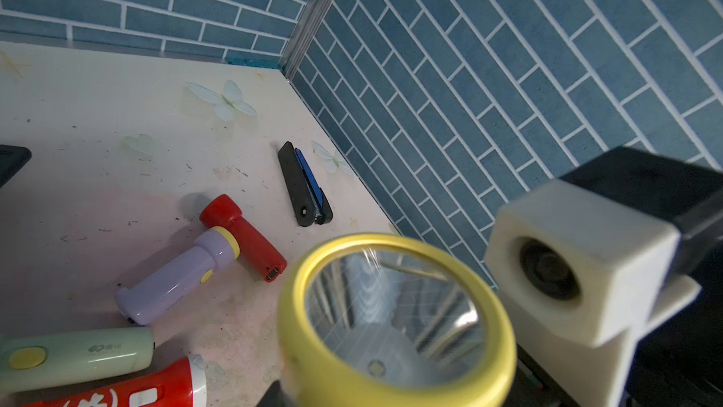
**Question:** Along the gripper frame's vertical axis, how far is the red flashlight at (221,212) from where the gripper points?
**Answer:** 46 millimetres down

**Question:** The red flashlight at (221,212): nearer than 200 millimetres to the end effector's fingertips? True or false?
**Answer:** false

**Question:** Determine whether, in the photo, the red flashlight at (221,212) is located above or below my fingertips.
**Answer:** above

